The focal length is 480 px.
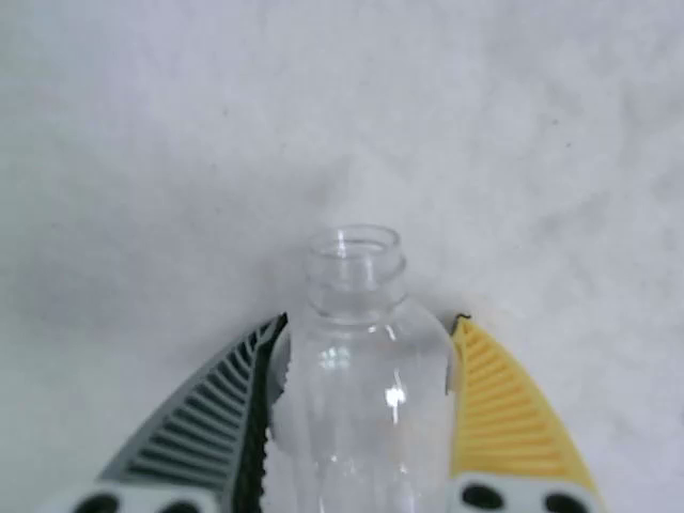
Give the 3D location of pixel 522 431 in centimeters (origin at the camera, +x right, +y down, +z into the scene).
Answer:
(3.8, 3.7, 10.4)

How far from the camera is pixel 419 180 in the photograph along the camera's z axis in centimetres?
11.1

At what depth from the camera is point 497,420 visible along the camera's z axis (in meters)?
0.11

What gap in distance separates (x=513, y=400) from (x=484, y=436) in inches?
0.54

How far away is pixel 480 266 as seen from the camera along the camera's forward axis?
119mm

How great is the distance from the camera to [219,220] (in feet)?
0.37

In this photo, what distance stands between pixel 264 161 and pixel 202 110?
1.7 cm

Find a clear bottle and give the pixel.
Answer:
(358, 374)

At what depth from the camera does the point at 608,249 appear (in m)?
0.12

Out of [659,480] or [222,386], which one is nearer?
[222,386]

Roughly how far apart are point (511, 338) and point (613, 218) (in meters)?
0.04

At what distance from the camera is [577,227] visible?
4.57 inches

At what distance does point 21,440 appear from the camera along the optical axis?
0.444 feet

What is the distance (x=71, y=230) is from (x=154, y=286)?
0.02 metres

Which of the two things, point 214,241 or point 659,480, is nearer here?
point 214,241

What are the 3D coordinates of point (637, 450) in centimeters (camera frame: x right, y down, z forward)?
(8.5, 5.6, 14.0)

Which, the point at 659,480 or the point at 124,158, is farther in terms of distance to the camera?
the point at 659,480

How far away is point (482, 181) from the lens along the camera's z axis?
0.11m
